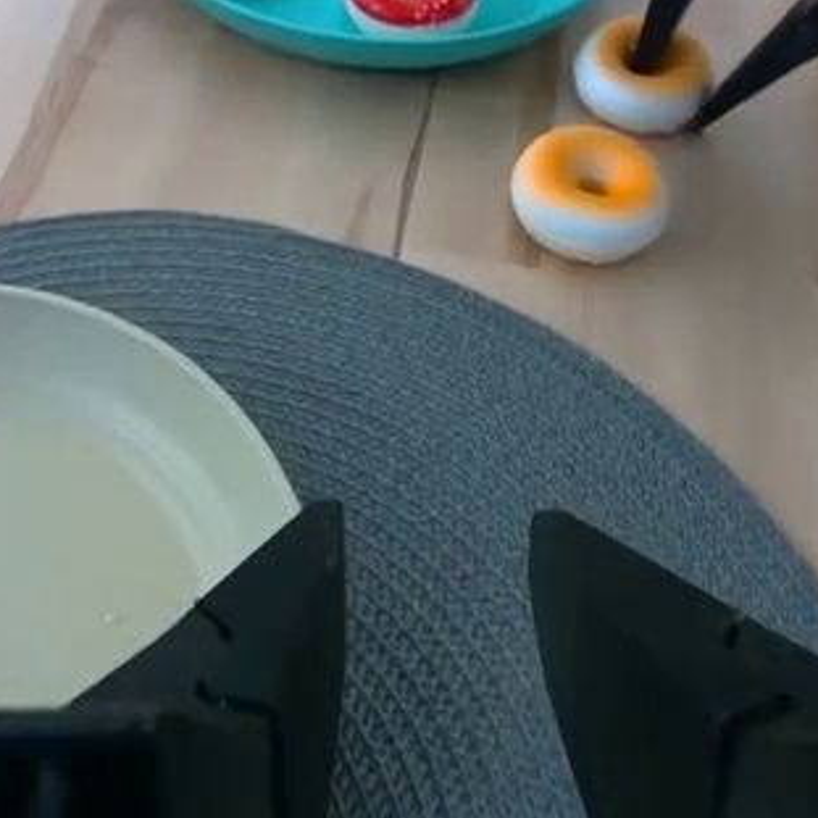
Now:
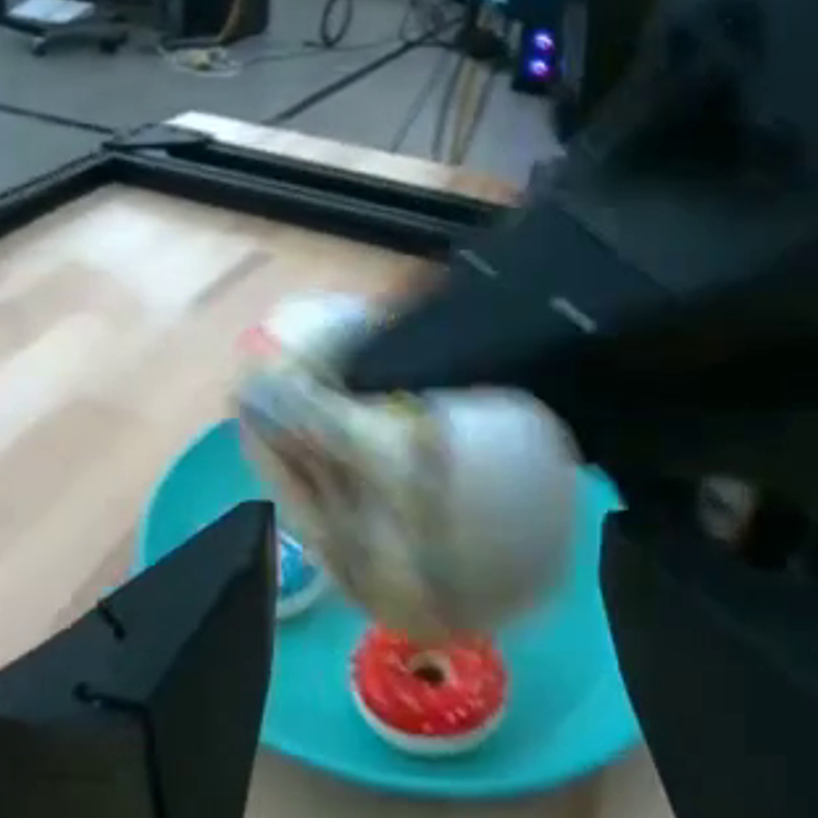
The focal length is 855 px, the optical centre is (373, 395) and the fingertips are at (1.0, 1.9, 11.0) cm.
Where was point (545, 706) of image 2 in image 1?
out of view
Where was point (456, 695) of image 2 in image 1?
out of view
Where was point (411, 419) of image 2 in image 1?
out of view
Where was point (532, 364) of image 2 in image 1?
out of view
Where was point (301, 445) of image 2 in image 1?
out of view
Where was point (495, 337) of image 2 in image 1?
out of view
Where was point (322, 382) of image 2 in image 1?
out of view
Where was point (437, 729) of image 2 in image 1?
[425, 18]
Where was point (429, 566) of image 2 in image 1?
out of view
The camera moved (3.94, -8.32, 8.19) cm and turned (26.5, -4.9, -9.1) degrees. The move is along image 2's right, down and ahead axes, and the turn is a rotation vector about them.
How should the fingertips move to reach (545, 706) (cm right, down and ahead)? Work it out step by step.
Match in image 1: out of view, so can't triangulate
Estimated depth ≈ 29.7 cm
Right of the camera = (x - centre x) × depth / focal length = (545 - 373) × 29.7 / 855 = 6.0 cm
Down from the camera = (y - centre y) × depth / focal length = (706 - 395) × 29.7 / 855 = 10.8 cm
Offset = (right, down, depth) - fingertips = (6.0, 10.8, 29.7) - (1.0, 1.9, 11.0) = (5.0, 8.9, 18.7) cm
Would the fingertips close on that exact spot? no
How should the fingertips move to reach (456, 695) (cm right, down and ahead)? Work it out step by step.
Match in image 1: out of view, so can't triangulate
Estimated depth ≈ 27.0 cm
Right of the camera = (x - centre x) × depth / focal length = (456 - 373) × 27.0 / 855 = 2.6 cm
Down from the camera = (y - centre y) × depth / focal length = (695 - 395) × 27.0 / 855 = 9.5 cm
Offset = (right, down, depth) - fingertips = (2.6, 9.5, 27.0) - (1.0, 1.9, 11.0) = (1.6, 7.6, 16.0) cm
Would the fingertips close on that exact spot? no
